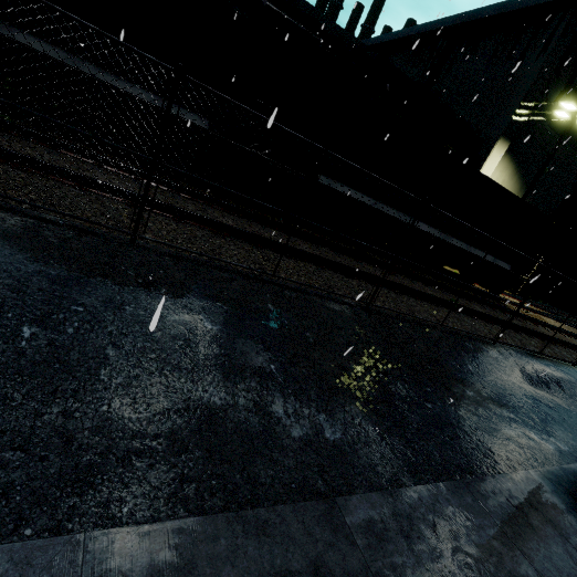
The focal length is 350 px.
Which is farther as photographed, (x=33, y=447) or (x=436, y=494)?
(x=436, y=494)

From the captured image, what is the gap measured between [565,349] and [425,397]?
9602mm

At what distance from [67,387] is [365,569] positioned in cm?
232

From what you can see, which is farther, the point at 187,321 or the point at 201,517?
the point at 187,321

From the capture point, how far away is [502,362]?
7945 mm

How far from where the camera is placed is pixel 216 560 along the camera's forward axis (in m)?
1.59

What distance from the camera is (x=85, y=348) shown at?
9.61ft

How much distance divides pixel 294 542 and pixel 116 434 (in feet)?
4.89

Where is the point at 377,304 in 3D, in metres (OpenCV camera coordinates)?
(1.83, 0.36, 7.07)

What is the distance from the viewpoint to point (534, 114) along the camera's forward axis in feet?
69.9

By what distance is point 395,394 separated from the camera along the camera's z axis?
4.77 metres

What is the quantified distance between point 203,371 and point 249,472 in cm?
100

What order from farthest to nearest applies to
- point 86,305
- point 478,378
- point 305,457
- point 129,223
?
point 478,378 → point 129,223 → point 86,305 → point 305,457

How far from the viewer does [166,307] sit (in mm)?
3804

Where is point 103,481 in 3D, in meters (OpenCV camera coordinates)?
(-1.15, 1.21, 2.22)

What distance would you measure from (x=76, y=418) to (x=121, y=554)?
130cm

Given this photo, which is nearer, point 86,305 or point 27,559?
point 27,559

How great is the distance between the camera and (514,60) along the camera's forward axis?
861 inches

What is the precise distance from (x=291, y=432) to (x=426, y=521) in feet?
4.38

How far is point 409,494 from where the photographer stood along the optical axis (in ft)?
8.00

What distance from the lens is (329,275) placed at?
7184 millimetres

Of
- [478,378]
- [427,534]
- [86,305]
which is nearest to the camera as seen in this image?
[427,534]

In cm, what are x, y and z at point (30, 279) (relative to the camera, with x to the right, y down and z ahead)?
(-229, -6, 333)
